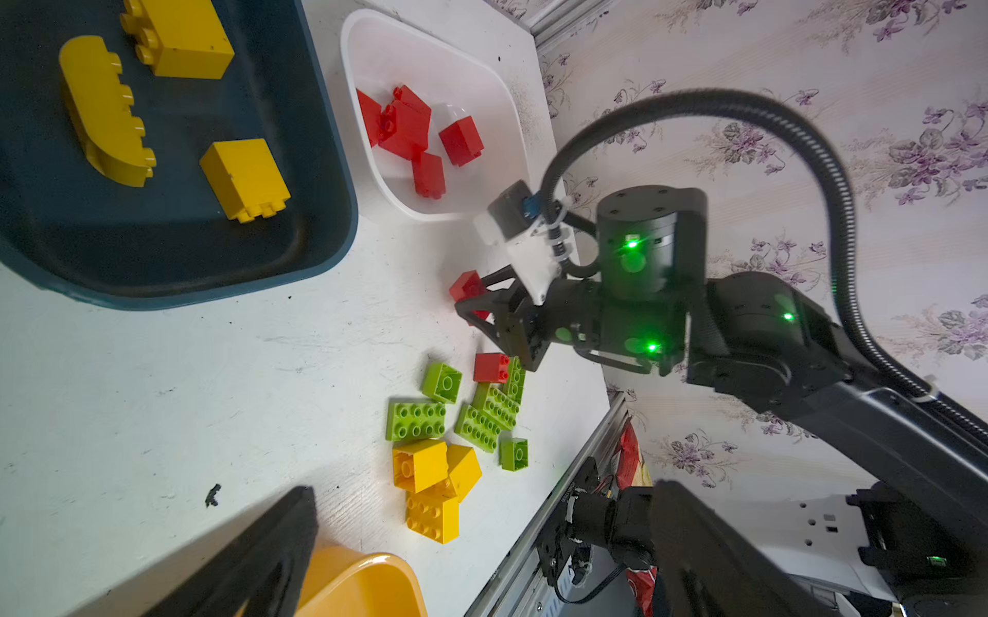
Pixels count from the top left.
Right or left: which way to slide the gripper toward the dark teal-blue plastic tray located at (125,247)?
left

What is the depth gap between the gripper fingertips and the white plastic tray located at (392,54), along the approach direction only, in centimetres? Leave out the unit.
33.1

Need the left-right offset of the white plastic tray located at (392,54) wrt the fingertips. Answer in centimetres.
left 9.1

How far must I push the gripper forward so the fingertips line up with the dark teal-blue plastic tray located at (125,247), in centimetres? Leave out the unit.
13.0

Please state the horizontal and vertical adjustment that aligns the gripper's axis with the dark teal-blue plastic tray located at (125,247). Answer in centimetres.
left 21.0; up 2.6

